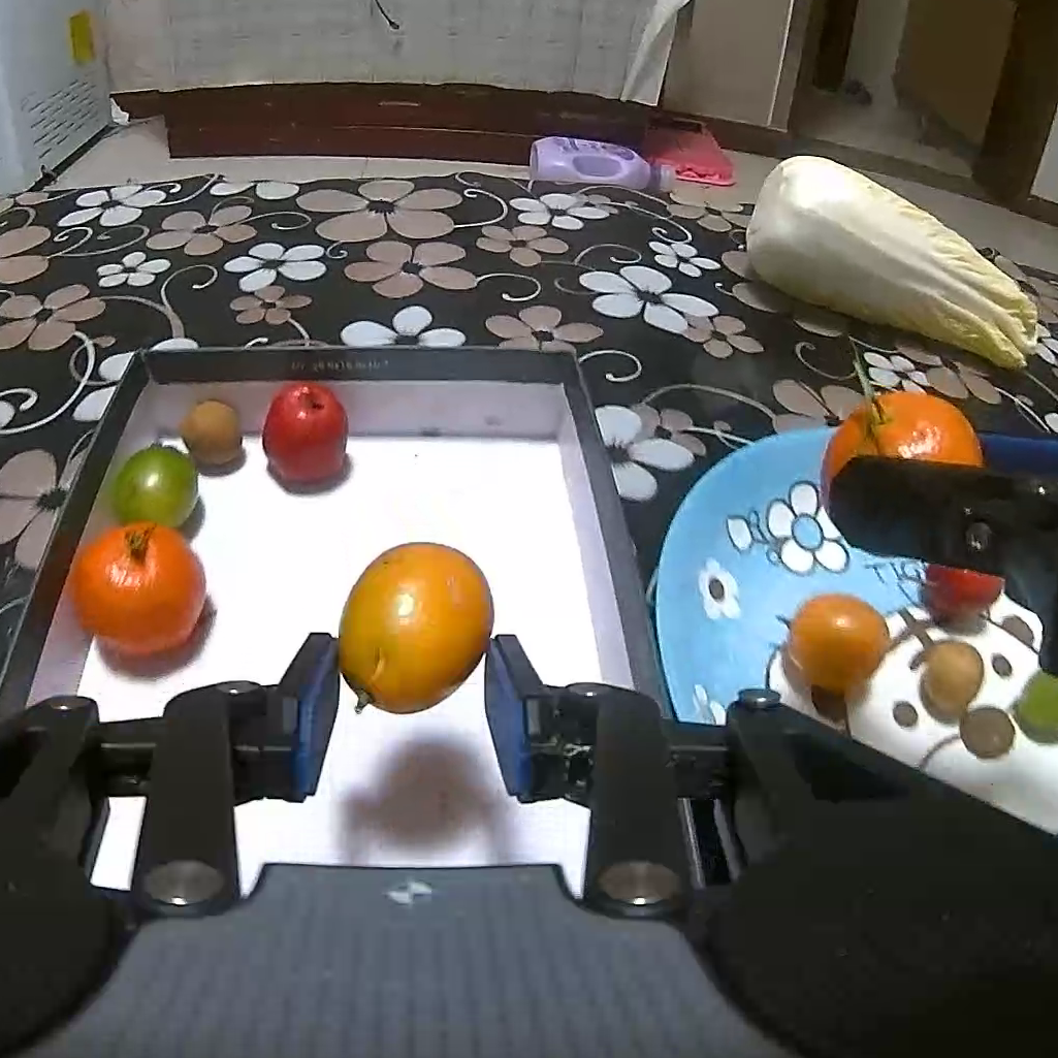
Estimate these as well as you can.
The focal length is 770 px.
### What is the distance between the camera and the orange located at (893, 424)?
about 144mm

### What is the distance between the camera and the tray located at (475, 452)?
about 310mm

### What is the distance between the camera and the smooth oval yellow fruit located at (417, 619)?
about 145mm

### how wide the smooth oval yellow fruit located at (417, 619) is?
about 30mm

